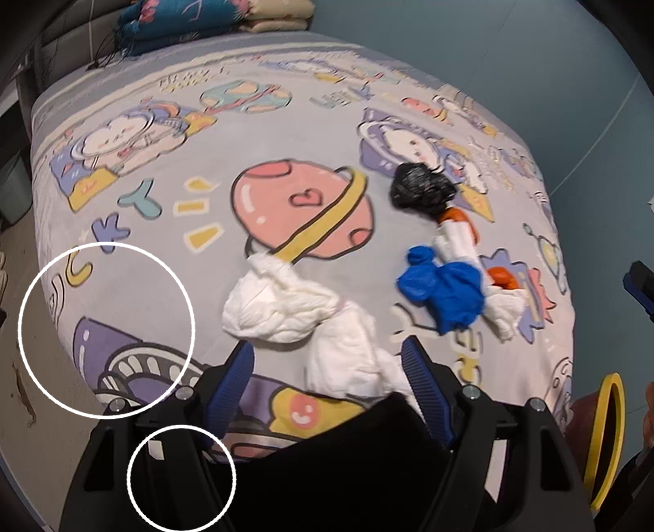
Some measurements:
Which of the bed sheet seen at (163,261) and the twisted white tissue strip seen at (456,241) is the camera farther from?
twisted white tissue strip
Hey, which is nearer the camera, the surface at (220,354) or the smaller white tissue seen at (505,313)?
surface at (220,354)
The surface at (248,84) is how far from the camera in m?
0.396
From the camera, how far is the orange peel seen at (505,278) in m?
0.239
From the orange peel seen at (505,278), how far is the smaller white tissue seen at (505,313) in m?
0.044
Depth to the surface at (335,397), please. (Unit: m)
0.154
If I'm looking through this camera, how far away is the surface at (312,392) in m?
0.160
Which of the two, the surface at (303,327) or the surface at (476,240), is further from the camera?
surface at (476,240)
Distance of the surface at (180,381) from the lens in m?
0.137
